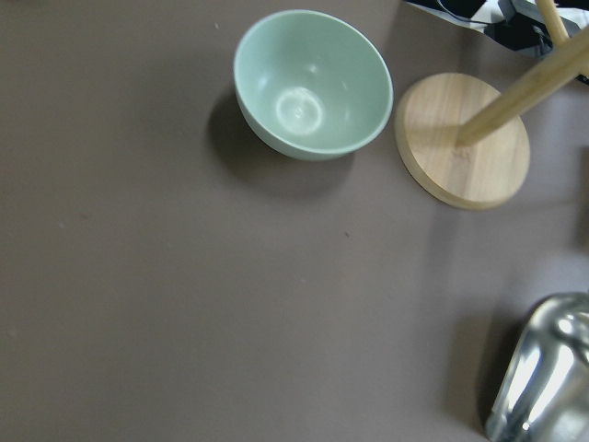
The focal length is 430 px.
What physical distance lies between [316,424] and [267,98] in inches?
10.74

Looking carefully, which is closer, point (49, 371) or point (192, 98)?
point (49, 371)

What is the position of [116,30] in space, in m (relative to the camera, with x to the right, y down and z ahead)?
(-0.158, -0.167, 0.375)

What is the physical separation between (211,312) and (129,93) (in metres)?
0.197

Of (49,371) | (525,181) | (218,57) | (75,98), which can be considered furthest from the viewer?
(525,181)

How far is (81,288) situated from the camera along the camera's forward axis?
1.014ft

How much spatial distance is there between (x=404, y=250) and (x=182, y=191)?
0.658 feet

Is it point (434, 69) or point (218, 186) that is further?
point (434, 69)

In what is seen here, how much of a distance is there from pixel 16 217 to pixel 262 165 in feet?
0.631

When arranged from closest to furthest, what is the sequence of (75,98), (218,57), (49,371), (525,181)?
1. (49,371)
2. (75,98)
3. (218,57)
4. (525,181)

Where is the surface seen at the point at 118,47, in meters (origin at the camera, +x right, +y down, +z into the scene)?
(-0.155, -0.150, 0.371)

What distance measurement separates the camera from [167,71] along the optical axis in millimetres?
376

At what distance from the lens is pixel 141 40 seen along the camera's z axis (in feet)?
1.241

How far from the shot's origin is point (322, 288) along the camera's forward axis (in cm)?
35.5

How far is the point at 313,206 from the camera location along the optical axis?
0.374m

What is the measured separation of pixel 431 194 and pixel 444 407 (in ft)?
0.617

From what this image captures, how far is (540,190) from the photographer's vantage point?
444 millimetres

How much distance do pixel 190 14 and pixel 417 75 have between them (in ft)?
0.769

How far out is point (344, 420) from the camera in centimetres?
32.9

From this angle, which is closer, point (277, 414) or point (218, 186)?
point (277, 414)

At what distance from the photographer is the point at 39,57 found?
1.149 ft

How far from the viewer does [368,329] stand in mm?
355

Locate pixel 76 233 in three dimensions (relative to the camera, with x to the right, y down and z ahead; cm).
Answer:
(-16.4, 1.0, 31.9)
